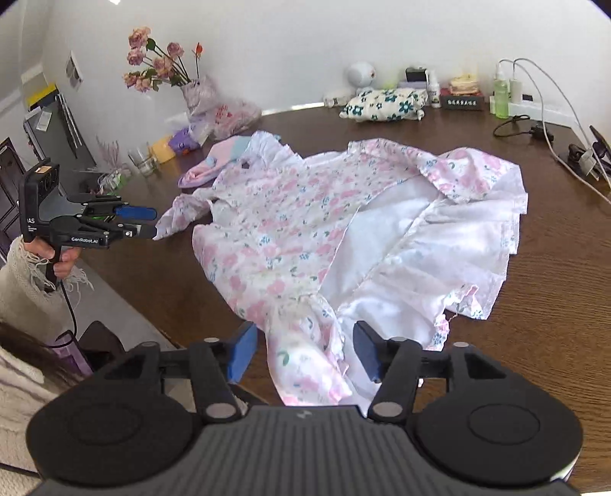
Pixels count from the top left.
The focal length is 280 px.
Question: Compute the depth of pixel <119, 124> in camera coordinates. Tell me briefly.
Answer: It's roughly 1.737 m from the lens.

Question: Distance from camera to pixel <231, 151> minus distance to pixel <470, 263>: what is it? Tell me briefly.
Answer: Approximately 0.403 m.

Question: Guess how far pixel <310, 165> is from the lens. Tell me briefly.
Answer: 0.468 m or so.

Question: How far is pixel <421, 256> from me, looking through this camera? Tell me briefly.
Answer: The depth is 0.236 m.

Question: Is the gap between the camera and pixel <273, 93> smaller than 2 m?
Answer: yes

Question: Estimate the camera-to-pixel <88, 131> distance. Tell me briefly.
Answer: 2.160 m, roughly.

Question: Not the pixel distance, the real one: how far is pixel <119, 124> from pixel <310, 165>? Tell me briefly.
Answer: Best guess: 2.166 m.

